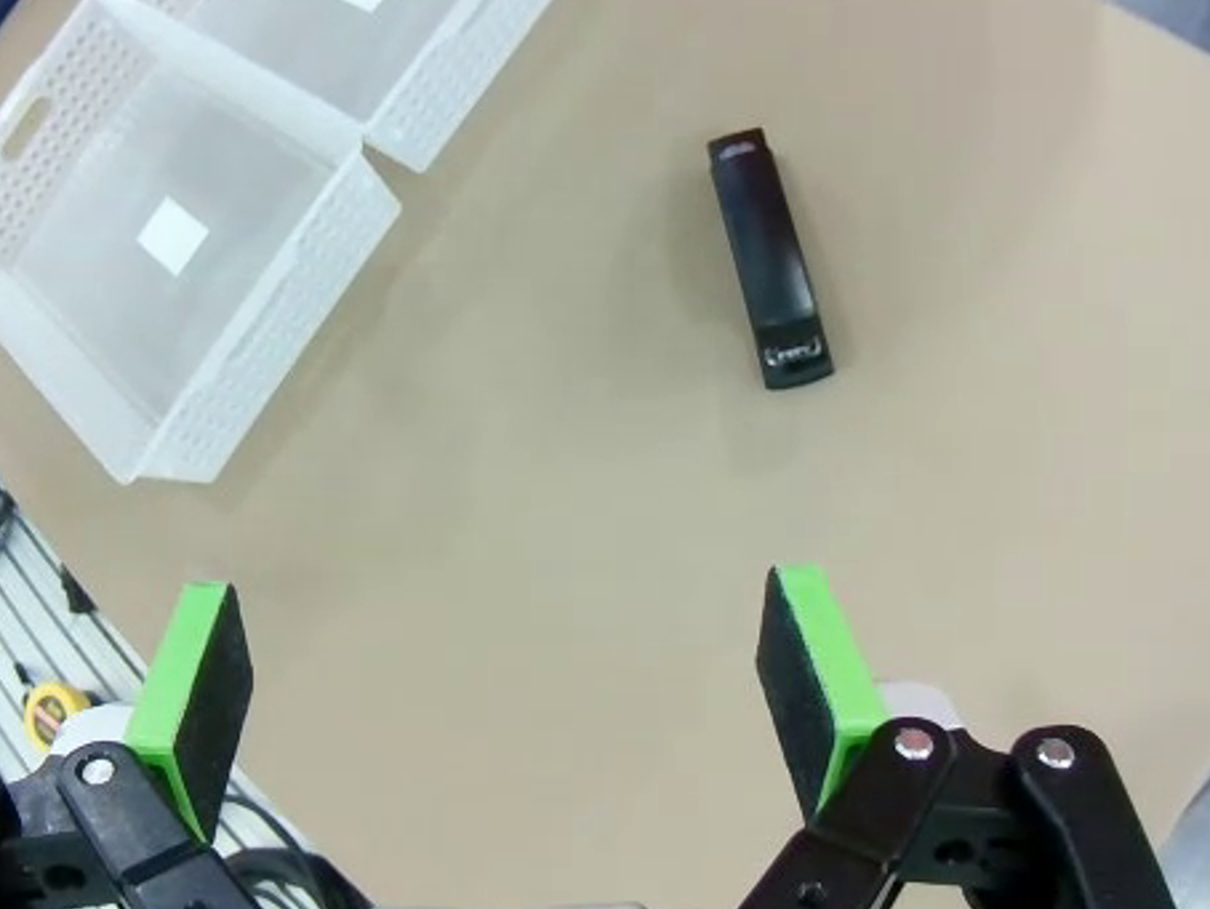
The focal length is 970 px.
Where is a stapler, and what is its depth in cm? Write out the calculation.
Position in the image: (771, 257)
Endpoints: (738, 135), (801, 385)
Size in pixels = √((801 - 738)² + (385 - 135)²) = 258 px
Actual size ≈ 11.9 cm
Depth = focal length · actual size / size in pixels = 970 · 11.9 / 258 = 44.7 cm
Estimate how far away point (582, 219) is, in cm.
49.8
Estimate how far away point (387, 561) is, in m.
0.478
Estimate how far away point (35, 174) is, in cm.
63.4
